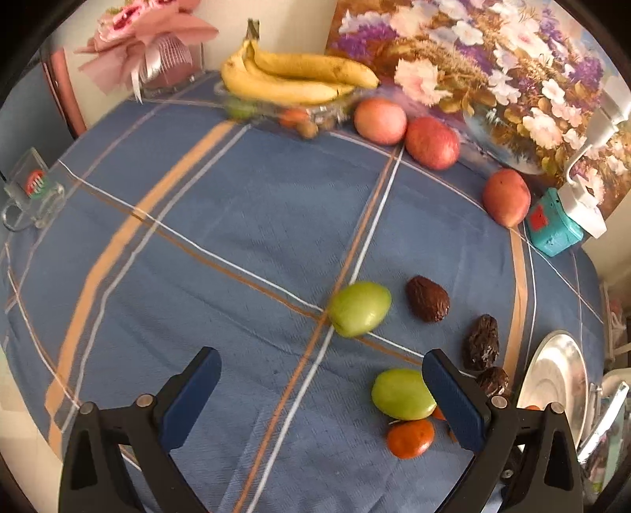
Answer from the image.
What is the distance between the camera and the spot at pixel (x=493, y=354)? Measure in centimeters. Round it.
16 centimeters
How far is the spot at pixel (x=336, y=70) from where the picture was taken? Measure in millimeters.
208 millimeters
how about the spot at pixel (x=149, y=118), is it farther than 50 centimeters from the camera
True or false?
false
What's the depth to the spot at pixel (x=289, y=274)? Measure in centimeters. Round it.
20 centimeters
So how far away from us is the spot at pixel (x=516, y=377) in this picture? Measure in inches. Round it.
7 inches
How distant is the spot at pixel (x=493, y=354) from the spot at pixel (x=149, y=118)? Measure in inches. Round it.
22 inches
